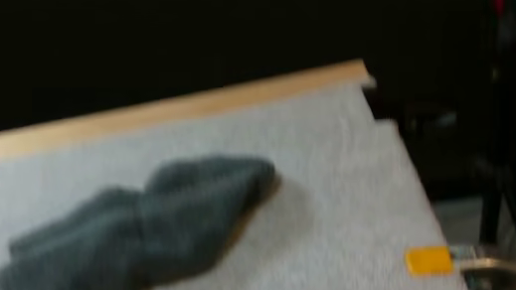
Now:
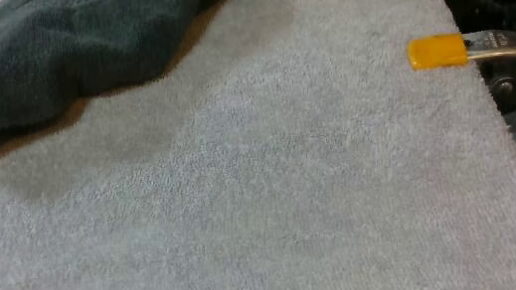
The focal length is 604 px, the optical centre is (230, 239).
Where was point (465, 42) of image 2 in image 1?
[451, 253]
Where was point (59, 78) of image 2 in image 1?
[130, 276]
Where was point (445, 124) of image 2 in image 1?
out of view
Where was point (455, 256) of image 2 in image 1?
out of view
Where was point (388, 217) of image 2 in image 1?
out of view
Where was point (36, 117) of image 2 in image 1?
out of view
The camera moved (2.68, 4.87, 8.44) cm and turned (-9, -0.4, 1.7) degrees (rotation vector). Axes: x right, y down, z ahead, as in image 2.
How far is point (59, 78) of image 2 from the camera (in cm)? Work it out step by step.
In image 1: (130, 276)
Lens distortion: small
With the camera's turn undone = (130, 276) rotated by (9, 0.4, -1.7) degrees = (134, 184)
Shift in y = 184 − 78 = 106 px
Pixels from centre = 184 − 239 = -55 px
Depth = (focal length × move down − pixels from centre × move ahead) / shift = (604 × 4.87 − (-55) × 8.44) / 106 = (2941.48 − (-464.2)) / 106 = 3405.68 / 106 = 32.1 cm
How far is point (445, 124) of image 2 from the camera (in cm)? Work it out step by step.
In image 1: out of view, so can't triangulate
Estimated depth ≈ 31.5 cm
